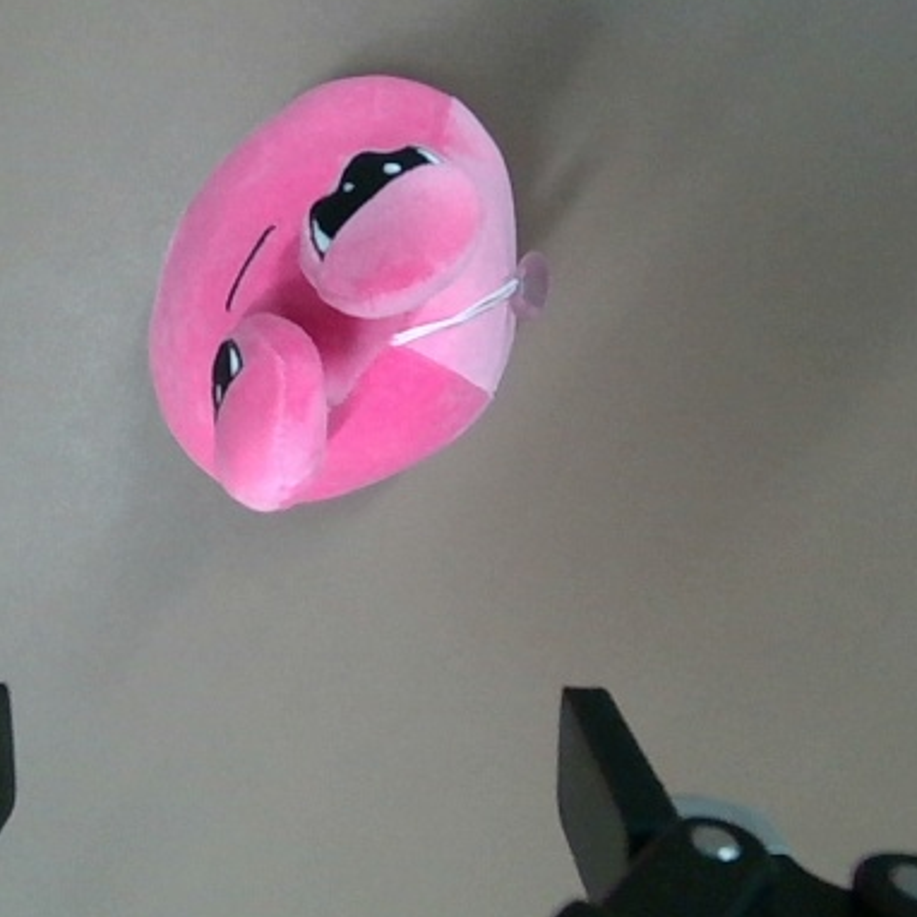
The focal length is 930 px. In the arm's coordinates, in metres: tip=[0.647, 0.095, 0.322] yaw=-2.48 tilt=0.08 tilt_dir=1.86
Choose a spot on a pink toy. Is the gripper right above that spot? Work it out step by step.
Pink toy: at (327, 330)
Going straight down, the gripper lands at: (336, 472)
Error right in the picture ≈ 0.000 m
Error up in the picture ≈ 0.058 m
Picture right, in the arm's axes = (cos(yaw), sin(yaw)) = (cos(-2.48), sin(-2.48)) = (-0.789, -0.614)
Picture up, in the arm's axes = (-sin(yaw), cos(yaw)) = (0.614, -0.789)
Move = error right · picture right + error up · picture up = 0.000 · (-0.789, -0.614) + 0.058 · (0.614, -0.789) = (0.036, -0.046) m
Goal = tip + move = (0.647, 0.095) + (0.036, -0.046) = (0.683, 0.049) m
Distance to move = √(0.036² + (-0.046)²) = 0.058 m
Lined up (within 0.02 m)? 0.058 ≥ 0.02, so no
